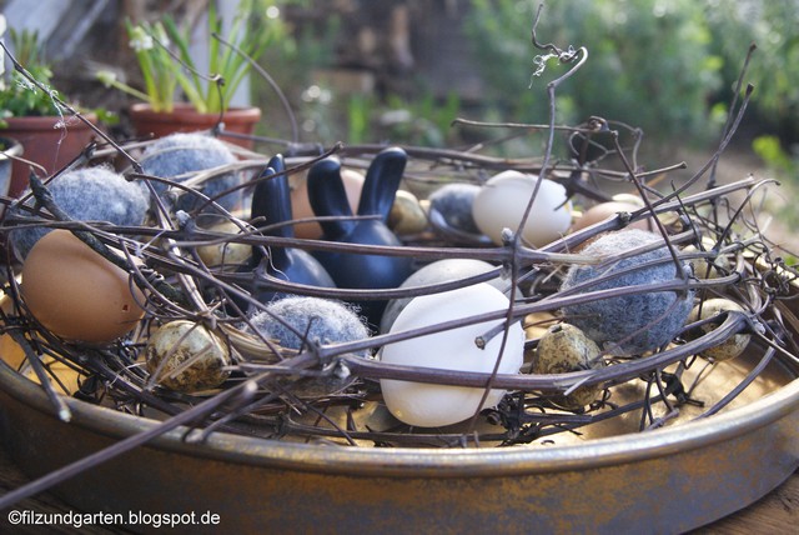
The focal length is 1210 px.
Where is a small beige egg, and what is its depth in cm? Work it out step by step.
Location: (79, 290)
Edge pixels: (29, 254), (131, 329)
Size in the image = sqrt((131 - 29)^2 + (329 - 254)^2) = 127 px
Physical size: about 4.7 cm
Distance from the camera = focal length * physical size / size in the image = 1210 * 4.7 / 127 = 44.8 cm
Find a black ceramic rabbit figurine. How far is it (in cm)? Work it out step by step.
Location: (361, 228)
Edge pixels: (336, 158), (373, 328)
Size in the image = sqrt((373 - 336)^2 + (328 - 158)^2) = 174 px
Physical size: about 7.7 cm
Distance from the camera = focal length * physical size / size in the image = 1210 * 7.7 / 174 = 53.5 cm
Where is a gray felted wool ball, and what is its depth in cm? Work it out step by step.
Location: (88, 203)
Edge pixels: (10, 233), (140, 186)
Size in the image = sqrt((140 - 10)^2 + (233 - 186)^2) = 138 px
Physical size: about 5.8 cm
Distance from the camera = focal length * physical size / size in the image = 1210 * 5.8 / 138 = 50.9 cm
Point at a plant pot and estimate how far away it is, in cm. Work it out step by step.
Location: (194, 121)
Edge pixels: (130, 118), (257, 123)
Size in the image = sqrt((257 - 130)^2 + (123 - 118)^2) = 127 px
Physical size: about 8.3 cm
Distance from the camera = focal length * physical size / size in the image = 1210 * 8.3 / 127 = 79.1 cm
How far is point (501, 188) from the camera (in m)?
0.576
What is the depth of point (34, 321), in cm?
46.4
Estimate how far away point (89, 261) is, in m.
0.454
